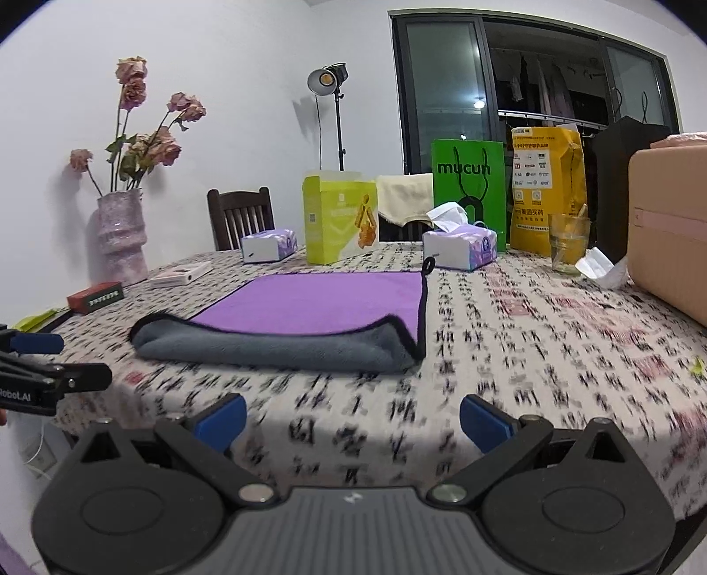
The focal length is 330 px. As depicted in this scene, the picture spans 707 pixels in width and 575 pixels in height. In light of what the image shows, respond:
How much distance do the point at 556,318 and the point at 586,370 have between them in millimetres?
119

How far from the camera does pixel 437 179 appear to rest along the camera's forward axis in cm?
71.0

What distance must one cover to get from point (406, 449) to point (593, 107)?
399.2cm

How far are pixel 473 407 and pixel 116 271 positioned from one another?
0.852 metres

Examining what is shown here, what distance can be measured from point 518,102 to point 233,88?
286.7 centimetres

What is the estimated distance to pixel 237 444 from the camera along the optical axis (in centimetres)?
21.0

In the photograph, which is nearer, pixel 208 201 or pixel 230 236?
pixel 208 201

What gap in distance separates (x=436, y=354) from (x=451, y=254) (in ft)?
1.083

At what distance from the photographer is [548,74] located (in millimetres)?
2234

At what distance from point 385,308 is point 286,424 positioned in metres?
0.213

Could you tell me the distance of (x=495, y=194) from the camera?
2.216 ft

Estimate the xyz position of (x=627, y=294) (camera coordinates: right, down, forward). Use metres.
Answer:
(0.422, -0.037, 0.380)

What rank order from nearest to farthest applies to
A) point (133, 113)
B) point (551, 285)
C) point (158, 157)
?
point (551, 285) < point (158, 157) < point (133, 113)

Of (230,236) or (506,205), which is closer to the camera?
(506,205)

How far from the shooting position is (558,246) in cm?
50.1

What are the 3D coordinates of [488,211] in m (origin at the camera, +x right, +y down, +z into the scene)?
(0.309, -0.250, 0.695)

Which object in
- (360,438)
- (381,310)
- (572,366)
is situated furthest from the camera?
(381,310)

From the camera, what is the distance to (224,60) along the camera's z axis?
101.9 centimetres

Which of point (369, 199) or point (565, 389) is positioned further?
point (369, 199)

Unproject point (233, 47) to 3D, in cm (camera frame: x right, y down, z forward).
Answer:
(-55.9, -124.5, 104.7)

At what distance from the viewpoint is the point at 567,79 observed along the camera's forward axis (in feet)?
7.269

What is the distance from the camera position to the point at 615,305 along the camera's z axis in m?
0.341

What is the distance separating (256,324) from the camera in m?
0.361
